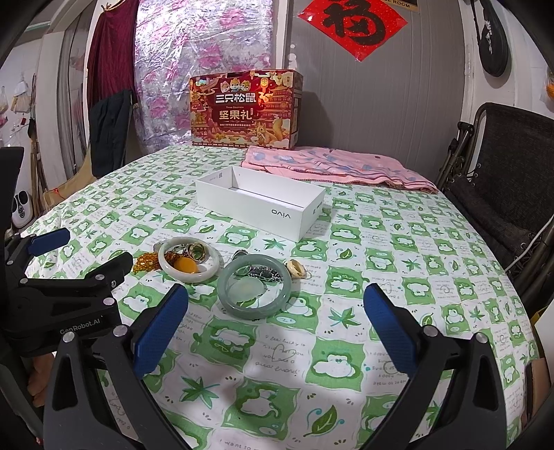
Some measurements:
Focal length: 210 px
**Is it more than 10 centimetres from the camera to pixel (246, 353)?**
yes

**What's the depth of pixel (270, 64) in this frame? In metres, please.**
0.647 metres

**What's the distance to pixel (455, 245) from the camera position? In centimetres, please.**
27.9 centimetres

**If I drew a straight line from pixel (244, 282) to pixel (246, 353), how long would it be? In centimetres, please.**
8.0 centimetres

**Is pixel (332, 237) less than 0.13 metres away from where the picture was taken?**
no

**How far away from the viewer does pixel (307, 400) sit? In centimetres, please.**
11.3 centimetres

